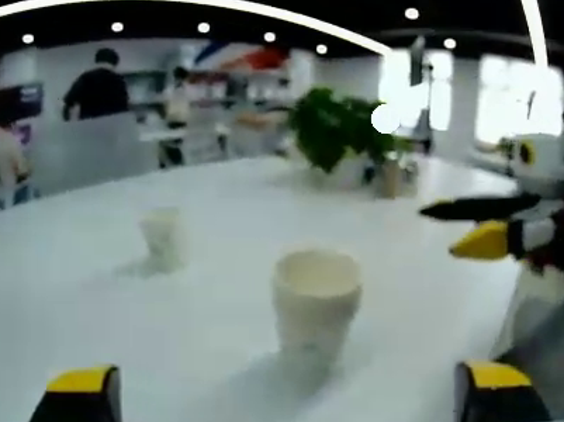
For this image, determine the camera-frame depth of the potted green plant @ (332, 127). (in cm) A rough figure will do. 77
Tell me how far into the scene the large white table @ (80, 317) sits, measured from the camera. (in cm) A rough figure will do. 30
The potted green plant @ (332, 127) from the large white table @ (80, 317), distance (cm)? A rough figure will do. 70
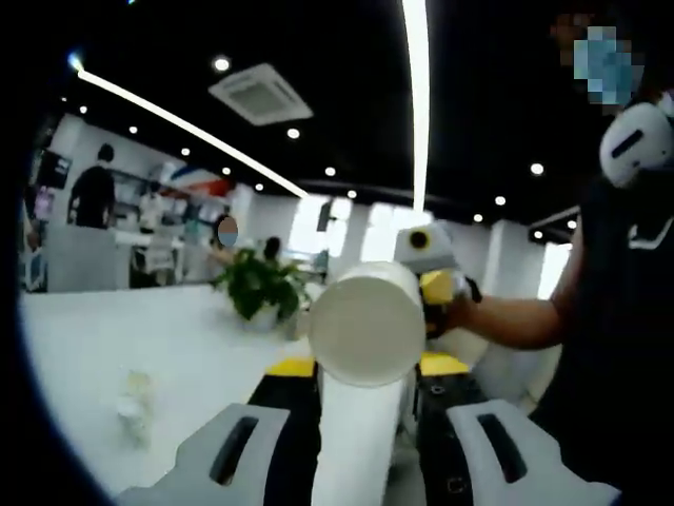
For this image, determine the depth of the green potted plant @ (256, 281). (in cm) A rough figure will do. 70
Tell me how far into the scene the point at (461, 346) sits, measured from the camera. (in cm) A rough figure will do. 331
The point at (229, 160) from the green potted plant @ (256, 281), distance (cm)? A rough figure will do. 587
